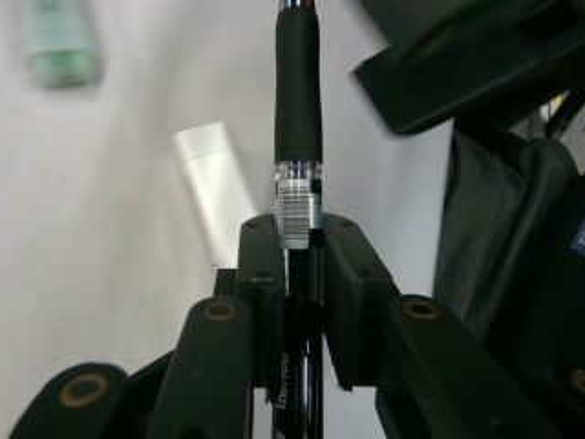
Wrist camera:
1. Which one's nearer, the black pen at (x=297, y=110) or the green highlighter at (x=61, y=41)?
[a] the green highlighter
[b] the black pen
b
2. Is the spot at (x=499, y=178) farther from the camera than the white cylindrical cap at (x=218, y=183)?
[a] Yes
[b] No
a
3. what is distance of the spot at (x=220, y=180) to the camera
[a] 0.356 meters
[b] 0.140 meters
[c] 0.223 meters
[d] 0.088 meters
b
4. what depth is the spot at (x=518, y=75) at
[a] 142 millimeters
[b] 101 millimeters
b
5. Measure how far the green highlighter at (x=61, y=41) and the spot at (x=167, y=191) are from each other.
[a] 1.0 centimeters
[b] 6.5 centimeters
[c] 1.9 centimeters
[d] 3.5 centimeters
b
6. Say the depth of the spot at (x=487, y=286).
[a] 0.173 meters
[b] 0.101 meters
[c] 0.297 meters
c
